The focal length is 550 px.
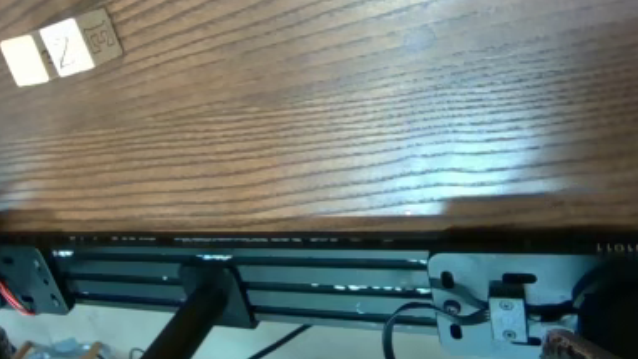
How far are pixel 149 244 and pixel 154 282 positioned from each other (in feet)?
0.106

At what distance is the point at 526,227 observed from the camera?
0.285m

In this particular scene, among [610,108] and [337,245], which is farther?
[337,245]

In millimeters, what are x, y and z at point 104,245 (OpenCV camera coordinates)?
(-162, 50, 399)

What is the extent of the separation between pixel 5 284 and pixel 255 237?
0.827 feet

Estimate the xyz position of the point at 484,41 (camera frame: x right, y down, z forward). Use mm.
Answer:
(77, -65, 261)

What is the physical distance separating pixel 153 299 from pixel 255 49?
0.216 metres

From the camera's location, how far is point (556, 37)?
251mm

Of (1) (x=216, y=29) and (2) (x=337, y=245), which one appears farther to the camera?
(2) (x=337, y=245)

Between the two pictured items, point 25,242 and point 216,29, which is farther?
point 25,242

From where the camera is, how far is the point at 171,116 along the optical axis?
1.133 ft

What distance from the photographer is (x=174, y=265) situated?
38.0cm

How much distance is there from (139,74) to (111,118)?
0.046m

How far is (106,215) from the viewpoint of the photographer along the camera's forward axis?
16.25 inches

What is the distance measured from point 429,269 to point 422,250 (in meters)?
0.011

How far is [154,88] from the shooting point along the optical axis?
33.8cm

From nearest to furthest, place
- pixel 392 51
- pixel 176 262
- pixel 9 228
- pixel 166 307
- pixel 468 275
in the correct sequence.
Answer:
pixel 392 51 < pixel 468 275 < pixel 176 262 < pixel 166 307 < pixel 9 228

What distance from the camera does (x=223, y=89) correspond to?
0.322 m

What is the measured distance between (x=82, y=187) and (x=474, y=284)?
290 millimetres

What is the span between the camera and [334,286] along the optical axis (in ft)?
1.116

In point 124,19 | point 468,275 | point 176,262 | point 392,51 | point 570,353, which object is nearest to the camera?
point 570,353

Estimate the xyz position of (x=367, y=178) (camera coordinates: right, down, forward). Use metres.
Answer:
(0.027, -0.001, 0.319)

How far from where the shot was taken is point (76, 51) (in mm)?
308
